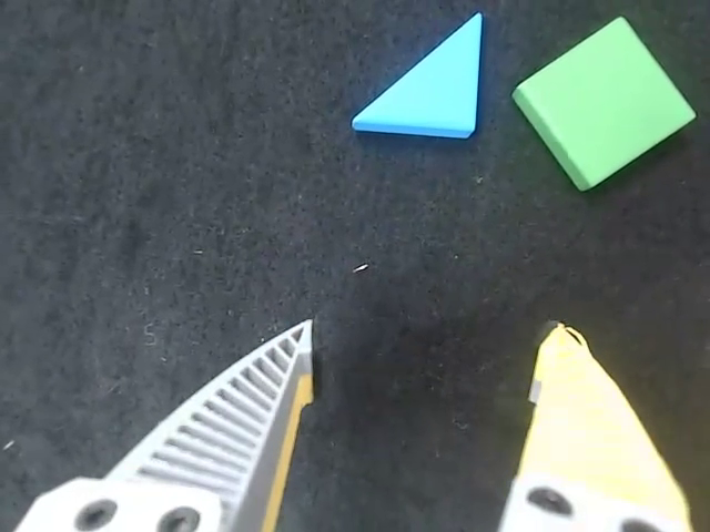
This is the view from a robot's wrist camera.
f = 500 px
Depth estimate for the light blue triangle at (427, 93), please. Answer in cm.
About 14.0 cm from the camera.
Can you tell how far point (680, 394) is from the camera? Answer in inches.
Point (680, 394) sits about 5.6 in away.
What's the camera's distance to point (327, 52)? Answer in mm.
Roughly 150 mm from the viewpoint.
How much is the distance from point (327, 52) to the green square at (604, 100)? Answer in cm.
About 7.8 cm, straight-line.
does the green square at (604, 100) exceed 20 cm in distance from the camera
nope
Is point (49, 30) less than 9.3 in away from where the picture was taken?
yep
